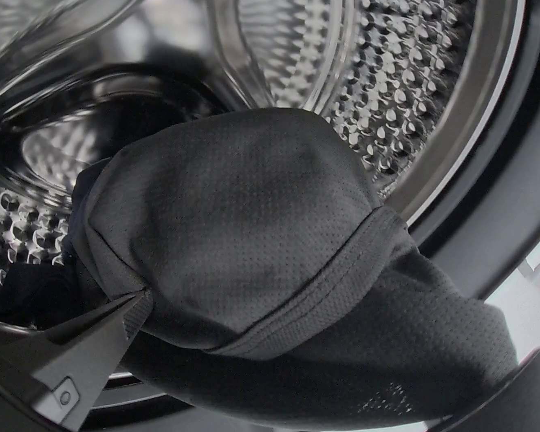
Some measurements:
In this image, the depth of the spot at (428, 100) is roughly 193 mm.
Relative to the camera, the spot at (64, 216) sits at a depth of 197 mm.
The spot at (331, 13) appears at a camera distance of 221 mm.
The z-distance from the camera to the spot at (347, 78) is 269 mm.
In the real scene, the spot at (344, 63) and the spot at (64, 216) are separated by 450 mm, point to point.
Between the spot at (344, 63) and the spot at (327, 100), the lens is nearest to the spot at (344, 63).
